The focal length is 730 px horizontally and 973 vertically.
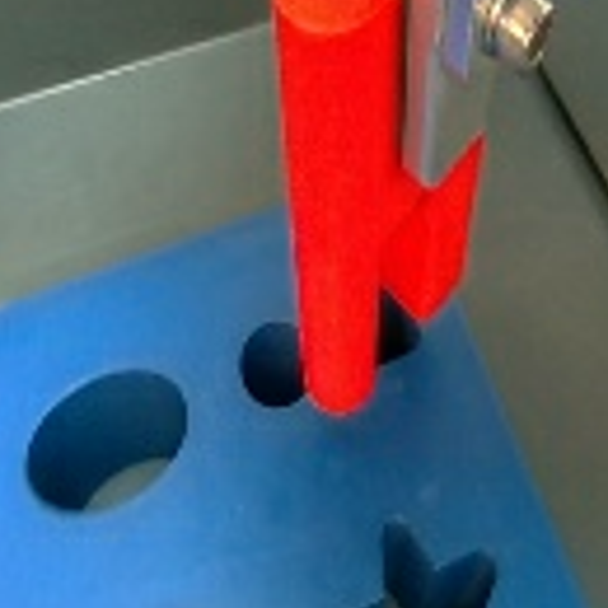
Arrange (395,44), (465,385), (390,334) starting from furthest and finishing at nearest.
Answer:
1. (390,334)
2. (465,385)
3. (395,44)

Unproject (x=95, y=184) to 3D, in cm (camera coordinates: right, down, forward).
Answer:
(-8.9, -3.9, 31.7)

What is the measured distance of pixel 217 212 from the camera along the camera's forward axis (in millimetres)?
310

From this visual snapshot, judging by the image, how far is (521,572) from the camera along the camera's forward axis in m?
0.197

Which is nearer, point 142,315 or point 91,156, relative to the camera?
point 142,315

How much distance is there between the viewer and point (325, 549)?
20.1 cm

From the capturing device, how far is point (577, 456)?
26.3 centimetres

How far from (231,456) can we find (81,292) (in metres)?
0.065

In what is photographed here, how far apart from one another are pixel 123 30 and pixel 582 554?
25.7cm

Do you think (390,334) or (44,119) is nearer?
(390,334)

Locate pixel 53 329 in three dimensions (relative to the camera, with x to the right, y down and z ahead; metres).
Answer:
(-0.076, 0.006, 0.230)

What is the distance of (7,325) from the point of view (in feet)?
0.757

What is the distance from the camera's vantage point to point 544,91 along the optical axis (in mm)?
338

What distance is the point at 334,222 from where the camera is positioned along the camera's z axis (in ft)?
0.472

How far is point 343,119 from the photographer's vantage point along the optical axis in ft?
0.413

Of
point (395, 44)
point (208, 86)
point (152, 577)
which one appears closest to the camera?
point (395, 44)

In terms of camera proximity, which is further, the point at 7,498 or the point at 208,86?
the point at 208,86

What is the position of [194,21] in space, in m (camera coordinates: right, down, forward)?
(-0.052, -0.102, 0.347)

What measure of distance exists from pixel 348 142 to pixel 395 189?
2.0 centimetres

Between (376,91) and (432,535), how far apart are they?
110 millimetres

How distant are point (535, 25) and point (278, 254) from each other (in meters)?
0.140

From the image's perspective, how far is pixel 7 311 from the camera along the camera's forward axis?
23.3 centimetres
